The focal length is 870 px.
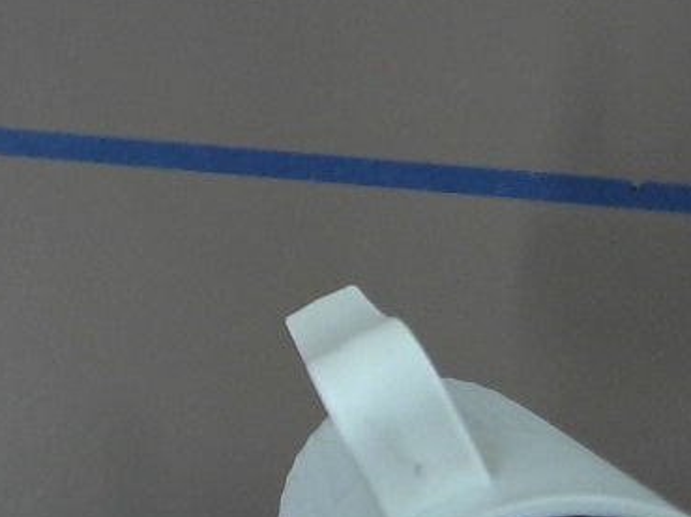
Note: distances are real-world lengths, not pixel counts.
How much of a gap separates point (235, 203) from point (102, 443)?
0.333ft

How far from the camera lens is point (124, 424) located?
315 millimetres

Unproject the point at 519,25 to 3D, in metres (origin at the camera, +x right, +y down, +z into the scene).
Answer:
(0.059, -0.079, 0.300)

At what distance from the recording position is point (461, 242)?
12.15 inches

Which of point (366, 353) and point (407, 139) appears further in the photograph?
point (407, 139)

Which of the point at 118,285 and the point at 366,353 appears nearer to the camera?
the point at 366,353

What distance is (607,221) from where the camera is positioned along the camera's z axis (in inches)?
12.12

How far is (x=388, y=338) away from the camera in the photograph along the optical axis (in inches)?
6.53

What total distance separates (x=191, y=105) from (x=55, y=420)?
126mm

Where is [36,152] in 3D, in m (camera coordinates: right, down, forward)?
(-0.111, -0.038, 0.304)

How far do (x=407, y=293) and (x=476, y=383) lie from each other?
40 millimetres

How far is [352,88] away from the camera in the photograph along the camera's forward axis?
0.302 m

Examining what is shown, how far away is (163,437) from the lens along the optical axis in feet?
1.037

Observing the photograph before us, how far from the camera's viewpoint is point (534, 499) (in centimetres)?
17.7

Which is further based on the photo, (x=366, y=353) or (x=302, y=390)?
(x=302, y=390)

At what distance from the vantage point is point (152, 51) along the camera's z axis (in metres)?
0.300

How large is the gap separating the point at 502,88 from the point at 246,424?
14.8cm

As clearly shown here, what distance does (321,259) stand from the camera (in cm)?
30.9

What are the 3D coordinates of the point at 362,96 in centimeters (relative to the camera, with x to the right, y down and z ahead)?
(0.6, -5.6, 30.3)

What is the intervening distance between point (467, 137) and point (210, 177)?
9.0cm

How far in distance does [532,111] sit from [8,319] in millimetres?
201
